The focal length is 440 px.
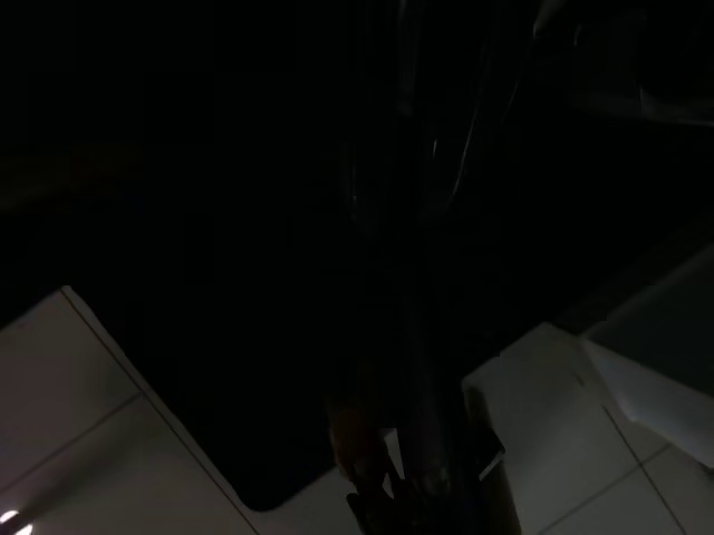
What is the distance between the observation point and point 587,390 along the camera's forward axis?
2.386ft

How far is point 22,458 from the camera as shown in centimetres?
70.6

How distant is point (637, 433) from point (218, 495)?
71.5cm

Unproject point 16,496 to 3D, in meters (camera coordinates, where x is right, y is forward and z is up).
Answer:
(-0.557, 0.712, -0.360)

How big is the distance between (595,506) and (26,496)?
0.954 meters

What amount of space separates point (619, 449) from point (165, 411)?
75.9cm

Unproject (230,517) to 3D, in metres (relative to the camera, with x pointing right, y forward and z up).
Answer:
(-0.216, 0.737, -0.407)

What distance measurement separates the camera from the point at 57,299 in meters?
0.670

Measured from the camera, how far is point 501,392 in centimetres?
71.5

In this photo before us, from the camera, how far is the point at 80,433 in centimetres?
70.5

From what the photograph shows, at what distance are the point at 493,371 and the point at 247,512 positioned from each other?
18.59 inches

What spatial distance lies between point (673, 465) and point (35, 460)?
106.7 cm

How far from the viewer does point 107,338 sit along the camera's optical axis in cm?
68.1

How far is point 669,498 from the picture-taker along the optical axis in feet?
2.507

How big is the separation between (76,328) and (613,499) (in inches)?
36.76

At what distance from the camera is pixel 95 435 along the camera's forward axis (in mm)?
707

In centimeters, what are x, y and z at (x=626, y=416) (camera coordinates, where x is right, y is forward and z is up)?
(45.0, 73.6, -23.7)

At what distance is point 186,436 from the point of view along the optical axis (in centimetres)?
70.8
